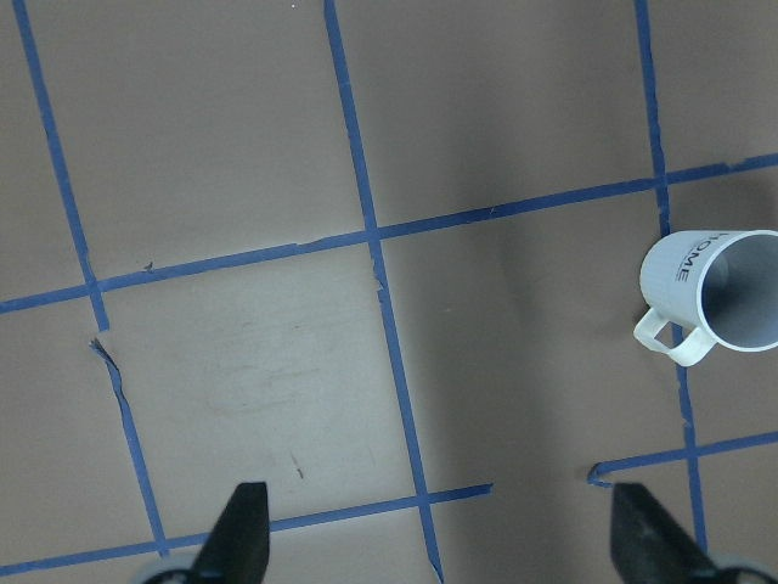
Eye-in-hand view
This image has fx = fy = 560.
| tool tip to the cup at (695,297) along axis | 0.22 meters |
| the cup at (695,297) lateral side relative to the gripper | right |
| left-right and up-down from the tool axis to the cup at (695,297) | right: 0.19 meters, up: 0.03 meters |
